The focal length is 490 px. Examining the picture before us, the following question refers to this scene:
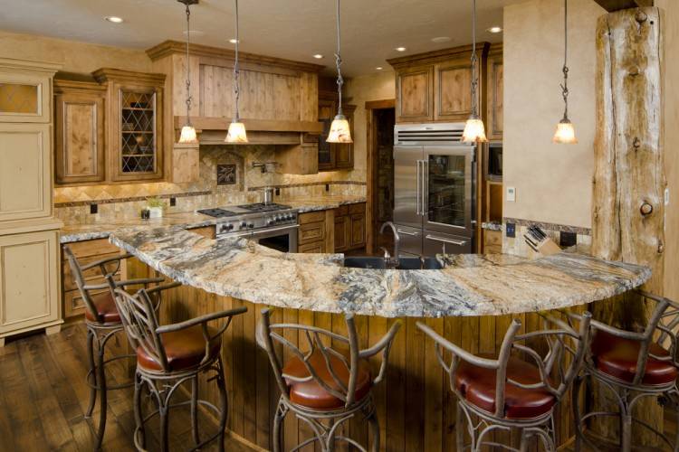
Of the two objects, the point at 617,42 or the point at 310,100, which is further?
the point at 310,100

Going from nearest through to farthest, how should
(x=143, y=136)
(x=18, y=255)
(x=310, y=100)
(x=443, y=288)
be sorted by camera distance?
(x=443, y=288)
(x=18, y=255)
(x=143, y=136)
(x=310, y=100)

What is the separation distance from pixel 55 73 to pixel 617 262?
15.3ft

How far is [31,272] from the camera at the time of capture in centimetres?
421

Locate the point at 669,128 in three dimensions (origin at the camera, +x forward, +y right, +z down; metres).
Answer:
(3.42, 2.31, -0.68)

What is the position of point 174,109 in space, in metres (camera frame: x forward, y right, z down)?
(5.10, -1.72, -1.21)

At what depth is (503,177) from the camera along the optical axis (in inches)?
157

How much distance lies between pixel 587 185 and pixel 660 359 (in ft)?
5.31

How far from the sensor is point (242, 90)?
5.62 metres

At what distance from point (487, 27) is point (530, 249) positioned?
2.10 meters

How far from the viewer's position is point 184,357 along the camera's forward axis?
225cm

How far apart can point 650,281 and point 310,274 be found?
1.93 metres

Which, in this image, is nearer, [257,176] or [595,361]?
[595,361]

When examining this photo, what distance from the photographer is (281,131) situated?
237 inches

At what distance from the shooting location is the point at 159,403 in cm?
221

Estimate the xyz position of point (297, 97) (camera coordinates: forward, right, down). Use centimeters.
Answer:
(622, -54, -164)

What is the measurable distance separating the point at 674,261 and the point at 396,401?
2.60 m

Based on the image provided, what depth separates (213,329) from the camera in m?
2.54

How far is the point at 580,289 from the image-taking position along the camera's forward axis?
206 cm

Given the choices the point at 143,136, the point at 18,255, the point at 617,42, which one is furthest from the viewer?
the point at 143,136

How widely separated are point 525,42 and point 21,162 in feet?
13.9

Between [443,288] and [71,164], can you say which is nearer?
[443,288]

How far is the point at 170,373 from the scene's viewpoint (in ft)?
7.35
